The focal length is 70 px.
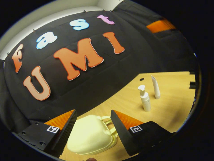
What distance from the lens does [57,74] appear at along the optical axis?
524mm

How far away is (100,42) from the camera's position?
688mm

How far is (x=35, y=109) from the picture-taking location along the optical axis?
407 mm

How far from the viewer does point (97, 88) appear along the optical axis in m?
0.712

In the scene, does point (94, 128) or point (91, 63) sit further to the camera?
point (91, 63)

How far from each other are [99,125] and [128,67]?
0.782m

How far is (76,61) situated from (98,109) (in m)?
0.558

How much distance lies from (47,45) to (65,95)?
603 millimetres

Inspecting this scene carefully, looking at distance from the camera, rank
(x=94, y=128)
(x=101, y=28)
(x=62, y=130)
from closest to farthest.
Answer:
1. (x=62, y=130)
2. (x=94, y=128)
3. (x=101, y=28)

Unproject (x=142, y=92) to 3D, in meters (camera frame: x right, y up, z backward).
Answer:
(0.177, -0.064, -0.319)

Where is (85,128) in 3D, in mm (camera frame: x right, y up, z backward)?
(-102, -293, -294)

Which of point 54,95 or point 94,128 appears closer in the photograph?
point 94,128

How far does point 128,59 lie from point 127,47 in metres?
0.177

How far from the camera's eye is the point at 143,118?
12.15 inches

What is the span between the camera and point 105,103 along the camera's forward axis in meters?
0.687

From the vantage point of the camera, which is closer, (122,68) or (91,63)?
(91,63)

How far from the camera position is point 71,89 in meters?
0.601

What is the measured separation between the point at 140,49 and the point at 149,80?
1.975ft

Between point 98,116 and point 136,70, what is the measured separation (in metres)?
0.822

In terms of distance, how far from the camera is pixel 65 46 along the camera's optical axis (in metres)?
0.532

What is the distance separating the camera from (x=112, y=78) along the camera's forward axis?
0.783 meters

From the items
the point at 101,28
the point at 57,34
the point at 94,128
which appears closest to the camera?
the point at 94,128

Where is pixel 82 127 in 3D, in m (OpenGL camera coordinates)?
(-0.121, -0.300, -0.306)
